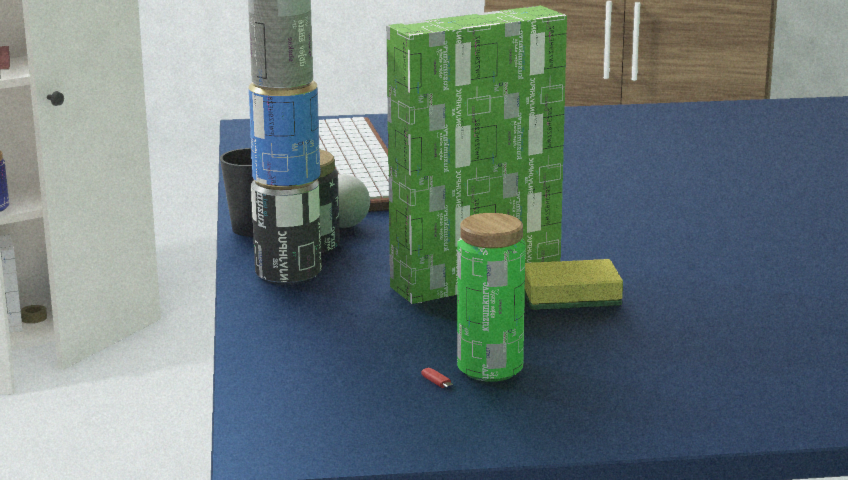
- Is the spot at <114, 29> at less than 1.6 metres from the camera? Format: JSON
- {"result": false}
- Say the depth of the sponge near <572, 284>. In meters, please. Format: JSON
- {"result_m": 1.69}
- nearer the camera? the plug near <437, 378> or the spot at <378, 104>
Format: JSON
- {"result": "plug near <437, 378>"}
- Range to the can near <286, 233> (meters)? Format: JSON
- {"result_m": 1.74}
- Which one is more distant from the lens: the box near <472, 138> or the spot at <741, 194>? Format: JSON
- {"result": "spot at <741, 194>"}
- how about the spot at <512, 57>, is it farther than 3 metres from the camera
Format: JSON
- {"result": false}
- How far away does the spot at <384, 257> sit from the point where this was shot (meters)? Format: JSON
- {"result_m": 1.84}
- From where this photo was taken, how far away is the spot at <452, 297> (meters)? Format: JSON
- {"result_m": 1.73}
